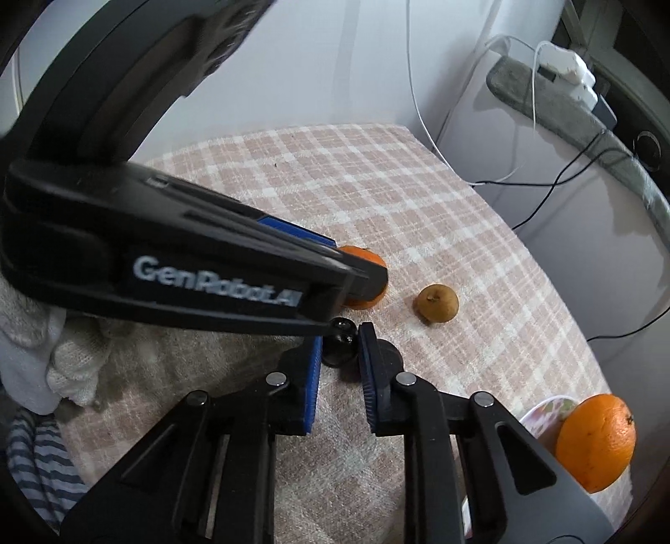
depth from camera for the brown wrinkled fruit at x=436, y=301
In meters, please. It's about 0.152 m away.
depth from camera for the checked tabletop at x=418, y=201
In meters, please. It's about 0.240 m away.
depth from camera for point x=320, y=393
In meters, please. It's about 0.122 m away.
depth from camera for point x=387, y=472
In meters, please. It's about 0.100 m away.
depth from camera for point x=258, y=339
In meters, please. It's about 0.133 m away.
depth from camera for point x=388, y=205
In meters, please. It's about 0.224 m away.
